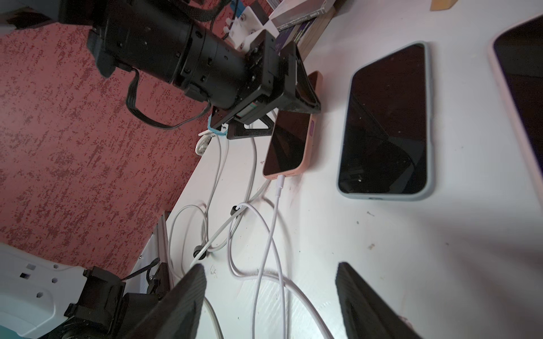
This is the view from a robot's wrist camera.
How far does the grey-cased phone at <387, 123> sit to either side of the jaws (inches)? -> 4.2 in right
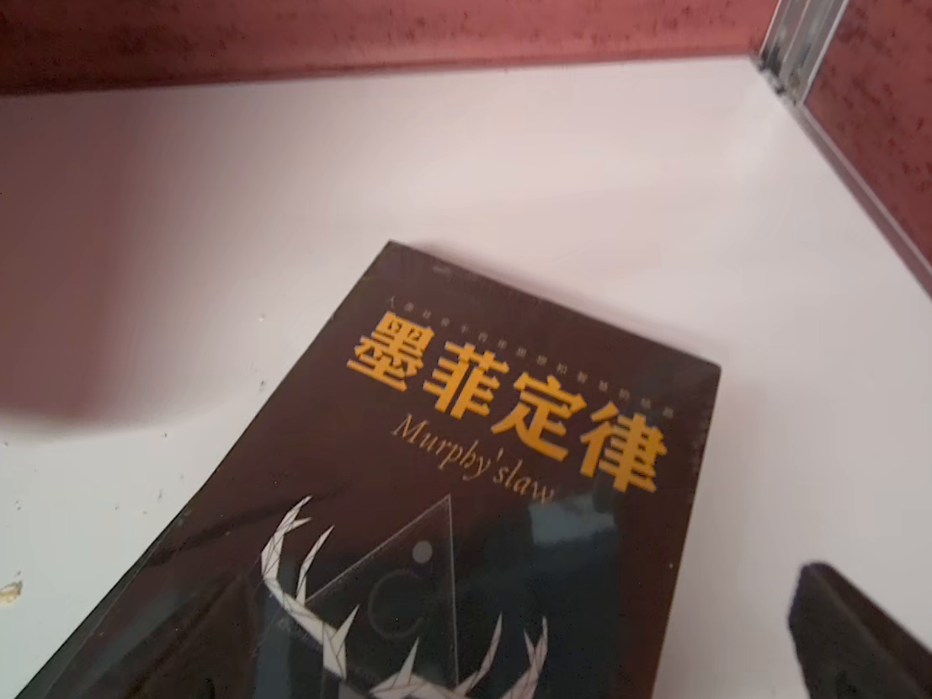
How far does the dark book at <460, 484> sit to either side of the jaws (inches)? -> 0.7 in left
